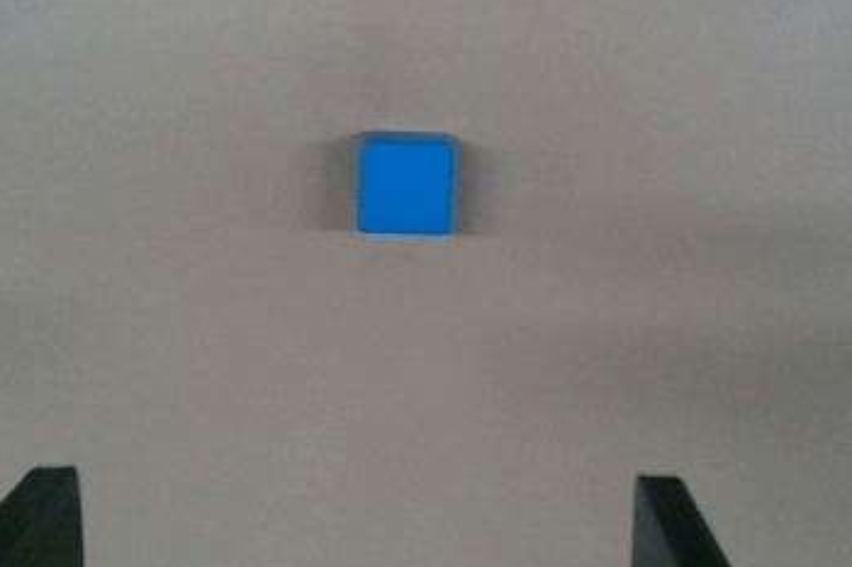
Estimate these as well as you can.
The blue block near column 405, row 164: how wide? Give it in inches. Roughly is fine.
Maybe 2 inches.
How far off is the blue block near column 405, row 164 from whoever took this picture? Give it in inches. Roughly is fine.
It's about 20 inches away.
